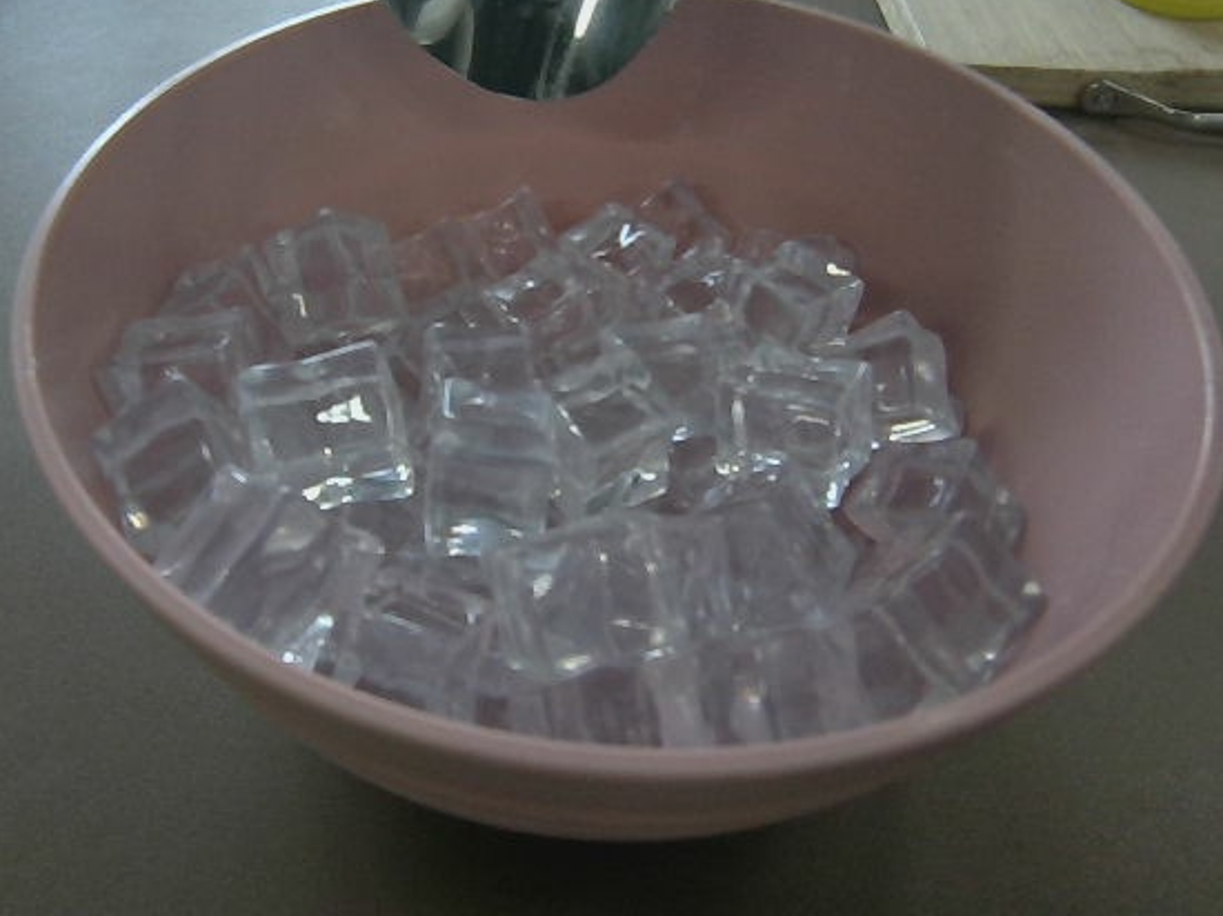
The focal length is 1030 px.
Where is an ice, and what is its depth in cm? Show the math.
Position in the image: (163, 450)
Opposite edges: (119, 500), (213, 400)
Span in pixels = sqrt((213 - 119)**2 + (500 - 400)**2) = 137 px
Real span ~ 2.3 cm
Distance = focal length * real span / span in pixels = 1030 * 2.3 / 137 = 17.3 cm
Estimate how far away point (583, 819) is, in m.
0.135
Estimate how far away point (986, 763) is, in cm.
21.7
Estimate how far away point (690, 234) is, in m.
0.254
